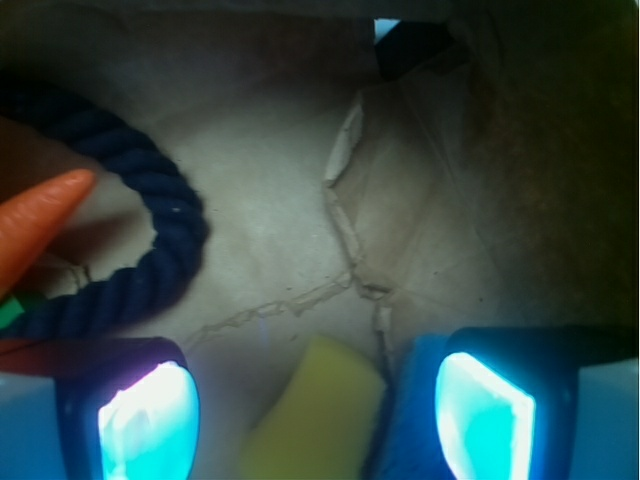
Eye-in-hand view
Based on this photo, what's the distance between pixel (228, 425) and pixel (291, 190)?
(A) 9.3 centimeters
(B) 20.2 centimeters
A
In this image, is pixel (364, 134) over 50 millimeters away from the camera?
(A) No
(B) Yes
B
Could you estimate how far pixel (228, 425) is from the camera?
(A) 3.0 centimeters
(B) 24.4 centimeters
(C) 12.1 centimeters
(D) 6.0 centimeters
C
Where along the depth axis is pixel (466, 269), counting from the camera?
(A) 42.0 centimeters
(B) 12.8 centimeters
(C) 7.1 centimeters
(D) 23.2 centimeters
B
